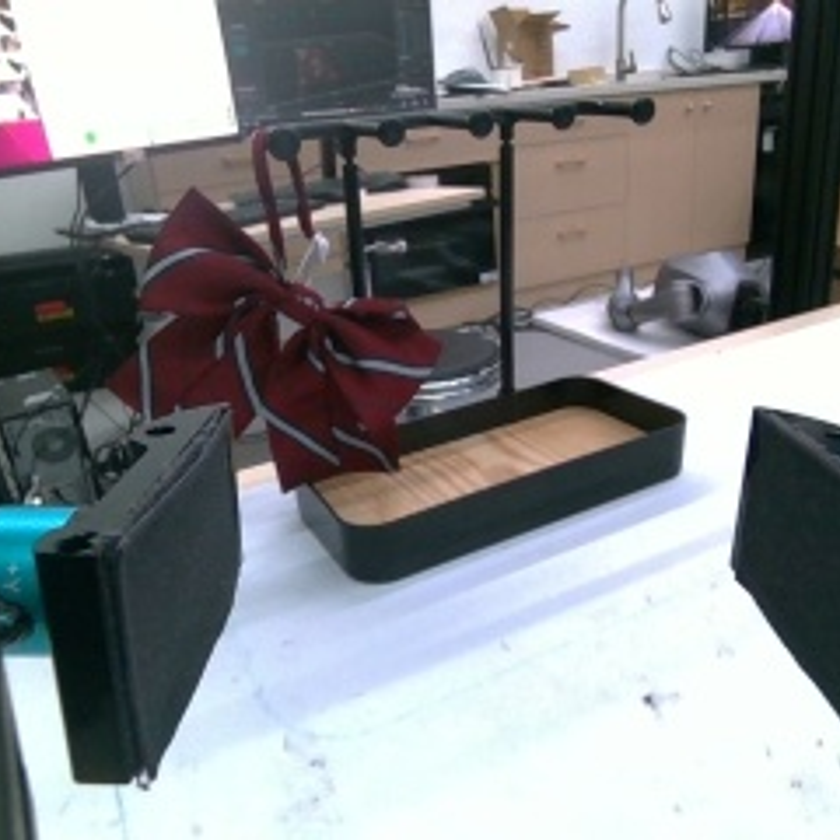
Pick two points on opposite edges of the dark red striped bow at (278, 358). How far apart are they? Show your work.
Actual span ≈ 12.0 cm
Edge pixels: (142, 287), (396, 420)
Span in pixels = √((396 − 142)² + (420 − 287)²) = 287 px
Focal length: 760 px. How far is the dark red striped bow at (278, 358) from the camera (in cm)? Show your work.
Depth = focal length × actual span ÷ span in pixels = 760 × 12.0 ÷ 287 = 31.8 cm
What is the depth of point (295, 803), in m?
0.235
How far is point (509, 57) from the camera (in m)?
3.162
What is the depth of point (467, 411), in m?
0.452
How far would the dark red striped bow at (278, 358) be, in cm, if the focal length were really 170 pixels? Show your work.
Depth = focal length × actual span ÷ span in pixels = 170 × 12.0 ÷ 287 = 7.1 cm
